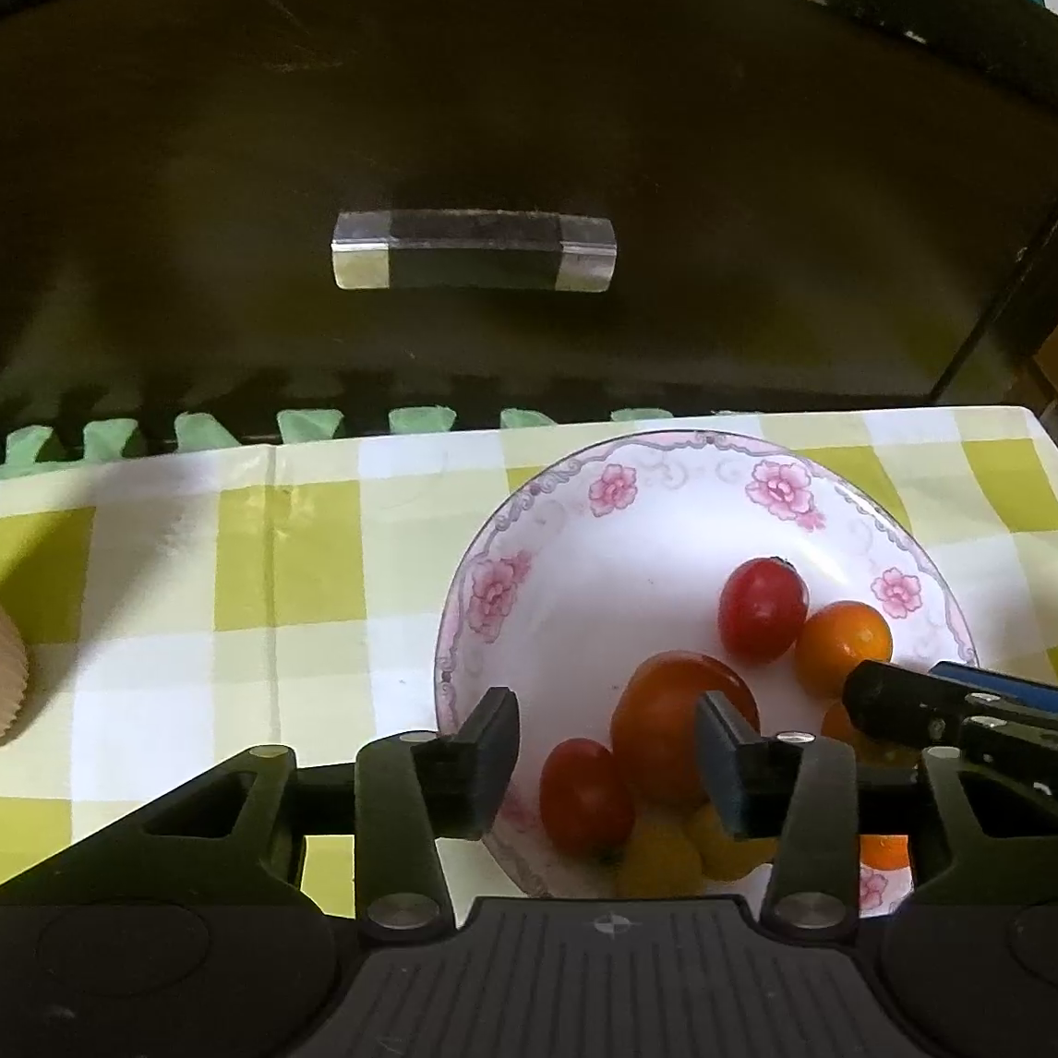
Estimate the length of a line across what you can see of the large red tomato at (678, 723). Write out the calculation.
Real size: about 4.4 cm
Endpoints: (629, 786), (725, 665)
Size in the image = sqrt((725 - 629)^2 + (786 - 665)^2) = 154 px
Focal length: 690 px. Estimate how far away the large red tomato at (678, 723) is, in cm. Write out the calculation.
Distance = focal length * real size / size in the image = 690 * 4.4 / 154 = 19.7 cm
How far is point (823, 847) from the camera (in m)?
0.072
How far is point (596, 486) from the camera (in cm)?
24.1
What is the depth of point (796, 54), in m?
0.167
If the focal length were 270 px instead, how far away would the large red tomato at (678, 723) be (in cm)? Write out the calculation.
Distance = focal length * real size / size in the image = 270 * 4.4 / 154 = 7.7 cm
